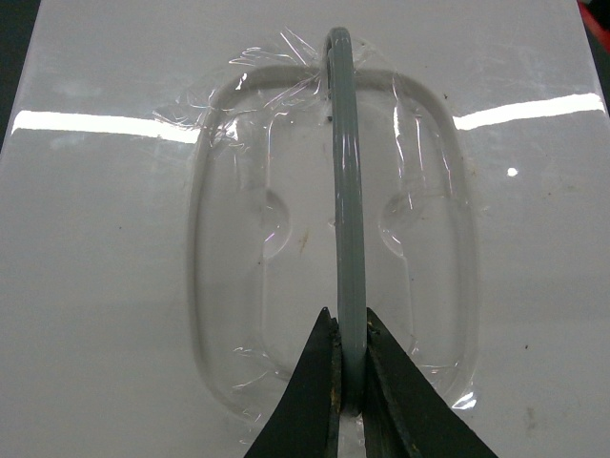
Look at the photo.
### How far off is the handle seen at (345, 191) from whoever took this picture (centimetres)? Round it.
9

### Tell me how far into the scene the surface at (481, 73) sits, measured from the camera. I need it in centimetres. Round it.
15

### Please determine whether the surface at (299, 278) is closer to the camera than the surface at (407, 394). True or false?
False

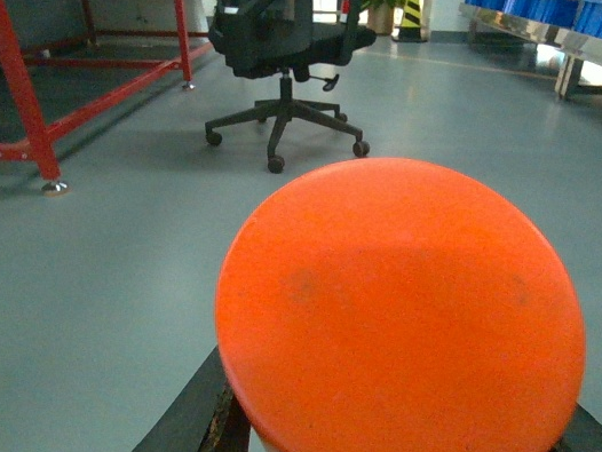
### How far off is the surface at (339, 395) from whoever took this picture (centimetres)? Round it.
6

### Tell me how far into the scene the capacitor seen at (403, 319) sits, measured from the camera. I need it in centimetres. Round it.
6

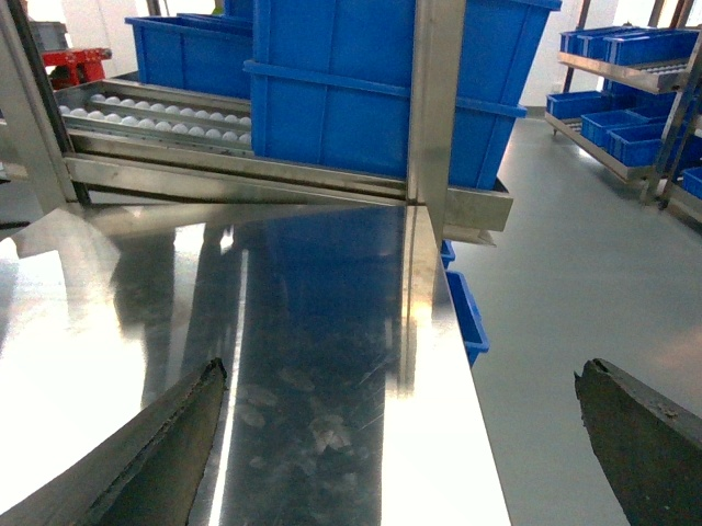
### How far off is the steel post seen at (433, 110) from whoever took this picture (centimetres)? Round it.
66

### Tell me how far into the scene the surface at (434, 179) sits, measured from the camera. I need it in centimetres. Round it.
71

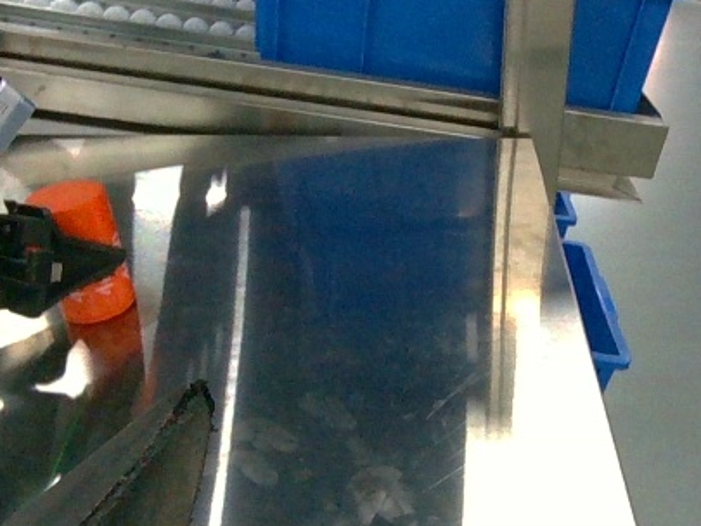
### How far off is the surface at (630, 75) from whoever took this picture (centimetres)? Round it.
76

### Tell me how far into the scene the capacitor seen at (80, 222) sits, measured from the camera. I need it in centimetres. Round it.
43

